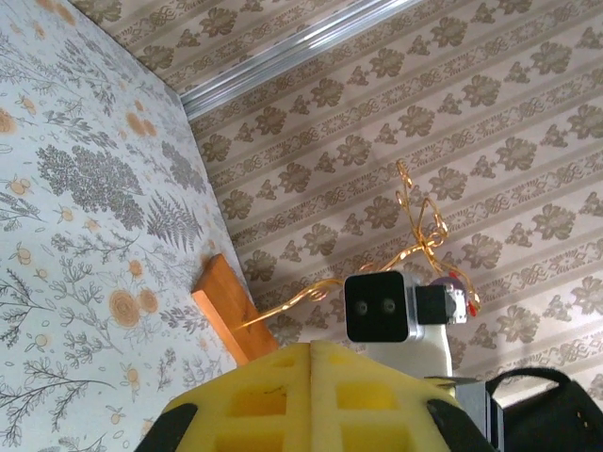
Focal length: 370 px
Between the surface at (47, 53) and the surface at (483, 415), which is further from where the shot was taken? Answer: The surface at (47, 53)
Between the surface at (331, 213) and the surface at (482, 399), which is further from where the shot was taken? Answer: The surface at (331, 213)
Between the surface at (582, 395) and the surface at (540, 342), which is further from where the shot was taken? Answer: The surface at (540, 342)
